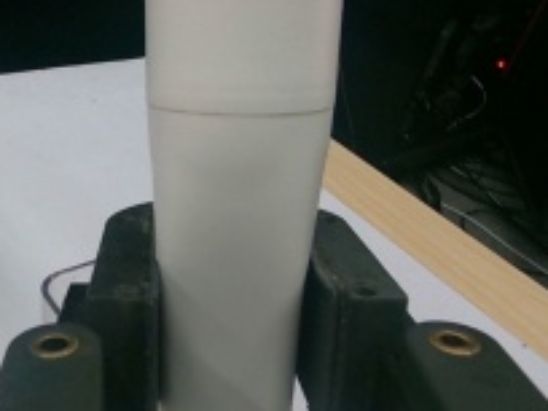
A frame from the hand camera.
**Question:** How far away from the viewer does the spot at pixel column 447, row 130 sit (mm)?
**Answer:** ~2015 millimetres

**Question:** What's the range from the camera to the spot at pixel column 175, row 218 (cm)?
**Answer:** ~7.9 centimetres

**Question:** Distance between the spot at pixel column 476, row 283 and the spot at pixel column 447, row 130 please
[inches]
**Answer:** ~65.2 inches

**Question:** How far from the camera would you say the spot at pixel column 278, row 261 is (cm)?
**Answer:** ~8.1 centimetres

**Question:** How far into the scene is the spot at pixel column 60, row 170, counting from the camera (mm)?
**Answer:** ~396 millimetres

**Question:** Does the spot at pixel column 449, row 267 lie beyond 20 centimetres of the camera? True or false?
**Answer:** true

